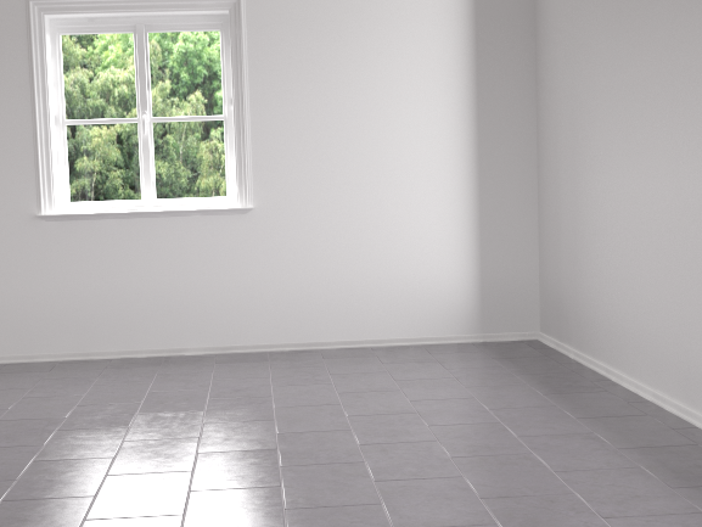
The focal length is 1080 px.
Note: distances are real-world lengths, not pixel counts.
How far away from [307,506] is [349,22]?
3.69m

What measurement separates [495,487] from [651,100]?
1.99 meters

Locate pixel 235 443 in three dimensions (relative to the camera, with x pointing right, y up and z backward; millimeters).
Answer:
(-446, -695, -4146)

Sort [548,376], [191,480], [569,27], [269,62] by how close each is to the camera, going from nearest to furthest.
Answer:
[191,480]
[548,376]
[569,27]
[269,62]

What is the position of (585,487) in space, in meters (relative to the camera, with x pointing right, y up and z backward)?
(0.75, -0.71, -3.43)

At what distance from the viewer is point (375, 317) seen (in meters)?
6.44

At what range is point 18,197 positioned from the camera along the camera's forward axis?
244 inches

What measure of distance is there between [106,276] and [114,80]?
3.84ft

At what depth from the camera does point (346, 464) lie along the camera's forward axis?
3795 millimetres

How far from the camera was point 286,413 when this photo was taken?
15.3 ft

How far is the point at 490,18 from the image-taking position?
638 cm

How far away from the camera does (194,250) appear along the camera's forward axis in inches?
249

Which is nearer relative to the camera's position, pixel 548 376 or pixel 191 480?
pixel 191 480

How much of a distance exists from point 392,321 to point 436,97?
135 cm

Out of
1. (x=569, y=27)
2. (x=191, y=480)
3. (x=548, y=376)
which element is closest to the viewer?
(x=191, y=480)

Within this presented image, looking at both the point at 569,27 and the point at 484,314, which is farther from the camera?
the point at 484,314

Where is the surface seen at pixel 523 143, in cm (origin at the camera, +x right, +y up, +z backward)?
(103, 72, -645)

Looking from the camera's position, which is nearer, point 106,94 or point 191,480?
point 191,480

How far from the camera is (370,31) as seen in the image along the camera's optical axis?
6316mm

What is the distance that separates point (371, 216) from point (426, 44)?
3.45 feet

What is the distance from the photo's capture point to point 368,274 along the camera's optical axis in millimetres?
6421

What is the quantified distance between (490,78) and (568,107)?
0.74m

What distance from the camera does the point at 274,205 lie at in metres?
6.34
